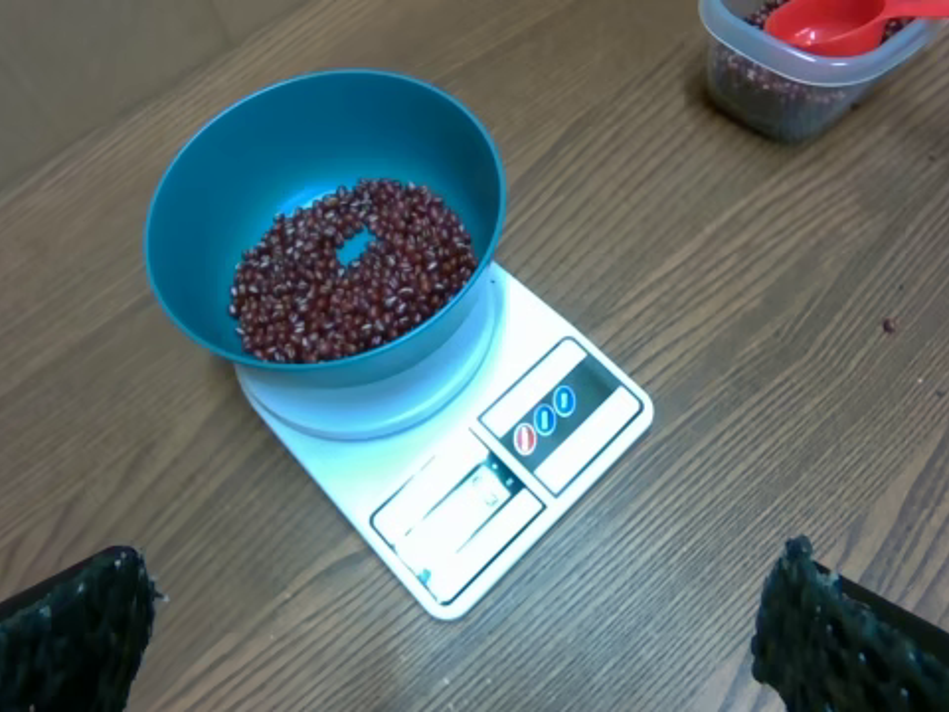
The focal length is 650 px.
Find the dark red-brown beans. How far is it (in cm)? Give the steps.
Pixel: (356, 267)
Edge pixels: (237, 324), (459, 221)
Size in pixels = sqrt((459 - 237)^2 + (324 - 221)^2) = 245 px
Real size ≈ 12.8 cm
Distance = focal length * real size / size in pixels = 650 * 12.8 / 245 = 34.0 cm
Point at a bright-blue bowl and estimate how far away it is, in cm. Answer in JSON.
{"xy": [206, 218], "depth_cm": 32.9}
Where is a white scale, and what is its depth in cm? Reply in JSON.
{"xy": [511, 465], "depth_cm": 31.8}
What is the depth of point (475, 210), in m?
0.331
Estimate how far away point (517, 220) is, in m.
0.407
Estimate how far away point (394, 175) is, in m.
0.365
